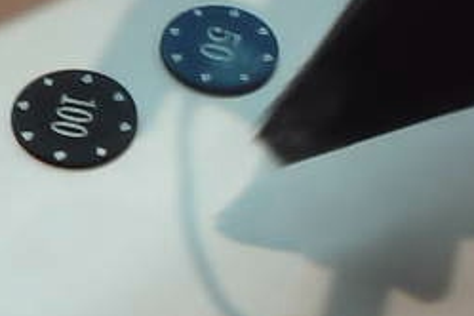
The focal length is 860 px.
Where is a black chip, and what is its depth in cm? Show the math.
Position in the image: (75, 117)
Opposite edges: (12, 118), (138, 118)
Span in the image = 138 - 12 = 126 px
Real span: about 3.8 cm
Distance = focal length * real span / span in the image = 860 * 3.8 / 126 = 25.9 cm
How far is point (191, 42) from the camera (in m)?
0.28
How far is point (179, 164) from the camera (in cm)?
25.6
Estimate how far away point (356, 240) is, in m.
0.24
